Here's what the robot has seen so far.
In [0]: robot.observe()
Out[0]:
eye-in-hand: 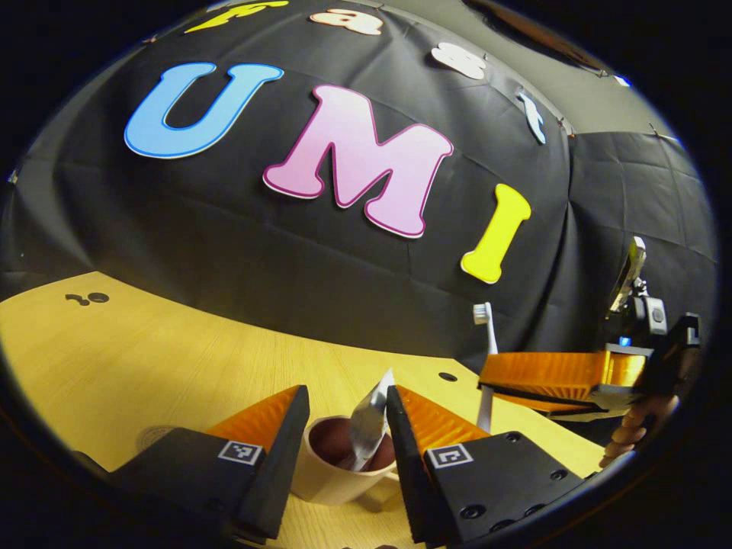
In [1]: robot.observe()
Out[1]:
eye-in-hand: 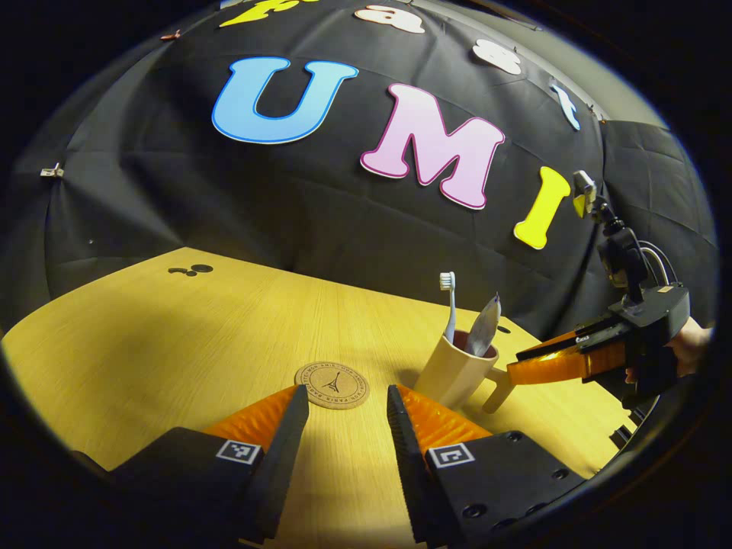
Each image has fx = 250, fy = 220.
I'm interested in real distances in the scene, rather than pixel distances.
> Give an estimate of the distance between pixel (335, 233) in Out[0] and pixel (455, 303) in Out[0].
~39.5cm.
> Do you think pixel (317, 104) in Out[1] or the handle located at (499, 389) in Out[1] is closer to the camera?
The handle located at (499, 389) in Out[1].
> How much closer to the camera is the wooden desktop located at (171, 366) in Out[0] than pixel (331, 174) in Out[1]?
27.1cm.
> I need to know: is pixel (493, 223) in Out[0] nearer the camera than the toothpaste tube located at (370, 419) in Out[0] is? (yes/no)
No.
